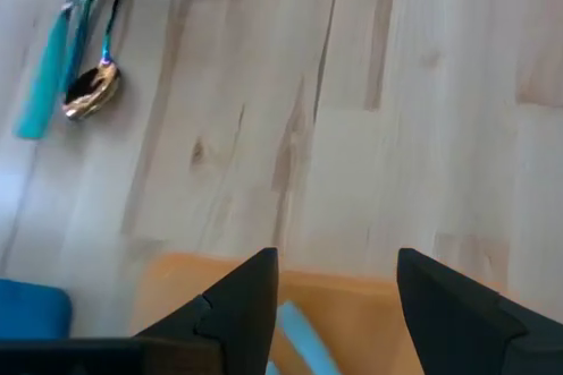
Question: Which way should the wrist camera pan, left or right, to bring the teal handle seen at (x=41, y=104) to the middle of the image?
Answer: Left

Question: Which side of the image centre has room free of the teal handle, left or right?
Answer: Right

